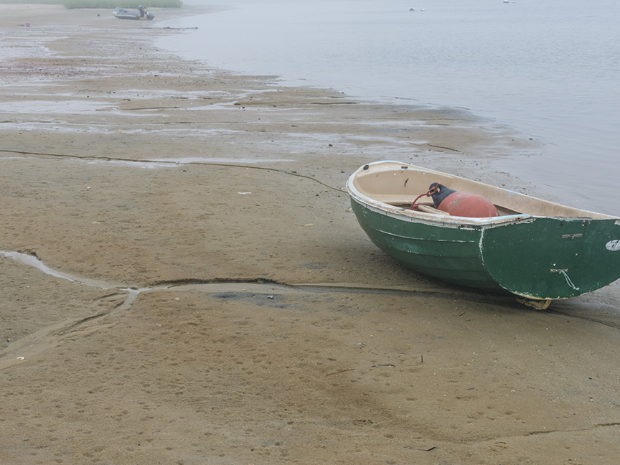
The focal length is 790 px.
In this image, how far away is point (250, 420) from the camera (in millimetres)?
4945

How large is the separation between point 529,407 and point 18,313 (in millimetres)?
4107

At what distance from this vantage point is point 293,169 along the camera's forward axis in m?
12.1

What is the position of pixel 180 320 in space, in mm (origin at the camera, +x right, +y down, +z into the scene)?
(-1063, 721, 6430)

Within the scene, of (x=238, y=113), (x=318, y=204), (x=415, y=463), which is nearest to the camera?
(x=415, y=463)

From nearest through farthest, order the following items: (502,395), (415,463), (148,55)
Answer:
1. (415,463)
2. (502,395)
3. (148,55)

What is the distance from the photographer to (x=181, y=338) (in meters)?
6.10

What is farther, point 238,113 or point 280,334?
point 238,113

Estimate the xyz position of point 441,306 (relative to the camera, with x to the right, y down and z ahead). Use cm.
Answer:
(115, 65, 688)

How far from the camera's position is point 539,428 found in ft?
16.2

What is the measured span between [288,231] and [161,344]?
3.14 m

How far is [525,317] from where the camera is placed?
671 cm

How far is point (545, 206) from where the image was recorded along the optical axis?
7604mm

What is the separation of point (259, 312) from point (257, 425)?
1.85m

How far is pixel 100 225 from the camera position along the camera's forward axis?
8827 millimetres

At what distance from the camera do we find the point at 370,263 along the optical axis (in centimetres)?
795

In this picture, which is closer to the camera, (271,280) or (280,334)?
(280,334)

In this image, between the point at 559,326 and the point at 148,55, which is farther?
the point at 148,55

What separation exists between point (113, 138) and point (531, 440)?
1072 cm

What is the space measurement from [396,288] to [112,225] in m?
3.45

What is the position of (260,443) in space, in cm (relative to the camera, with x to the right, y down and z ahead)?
(-29, 125, 468)

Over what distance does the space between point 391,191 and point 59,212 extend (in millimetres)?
3916

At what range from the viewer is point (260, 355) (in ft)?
19.1
